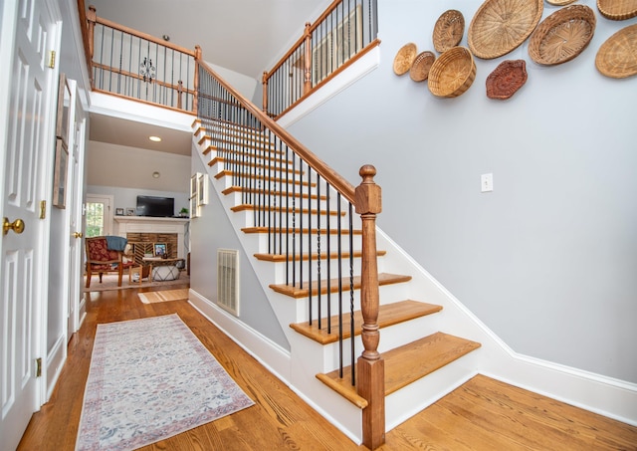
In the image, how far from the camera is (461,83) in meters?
1.92

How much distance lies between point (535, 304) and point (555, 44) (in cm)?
142

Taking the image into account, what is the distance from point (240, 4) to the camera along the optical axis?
5.10 m

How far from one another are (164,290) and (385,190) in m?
4.10

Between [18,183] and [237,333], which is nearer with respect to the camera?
[18,183]

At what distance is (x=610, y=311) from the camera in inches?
54.8

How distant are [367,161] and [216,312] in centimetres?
205

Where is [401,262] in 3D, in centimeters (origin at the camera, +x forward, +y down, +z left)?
(235, 30, -67)

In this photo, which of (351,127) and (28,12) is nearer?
(28,12)

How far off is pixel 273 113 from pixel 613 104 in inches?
173

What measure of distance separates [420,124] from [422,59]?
478 mm

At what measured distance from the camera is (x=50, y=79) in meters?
1.58

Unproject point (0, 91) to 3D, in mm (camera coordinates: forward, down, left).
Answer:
(960, -443, 1049)

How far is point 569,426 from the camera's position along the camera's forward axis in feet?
4.23

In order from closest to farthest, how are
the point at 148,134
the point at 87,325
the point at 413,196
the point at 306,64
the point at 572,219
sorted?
the point at 572,219, the point at 413,196, the point at 87,325, the point at 306,64, the point at 148,134

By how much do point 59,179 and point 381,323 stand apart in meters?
2.14

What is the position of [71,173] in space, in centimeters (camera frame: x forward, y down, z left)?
(228, -41, 194)

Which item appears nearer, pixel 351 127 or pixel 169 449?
pixel 169 449

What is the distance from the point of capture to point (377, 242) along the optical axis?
2.55m

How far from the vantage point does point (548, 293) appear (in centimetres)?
158

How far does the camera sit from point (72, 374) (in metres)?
1.80

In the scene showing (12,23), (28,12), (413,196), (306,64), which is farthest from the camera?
(306,64)

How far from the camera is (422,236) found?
2223mm
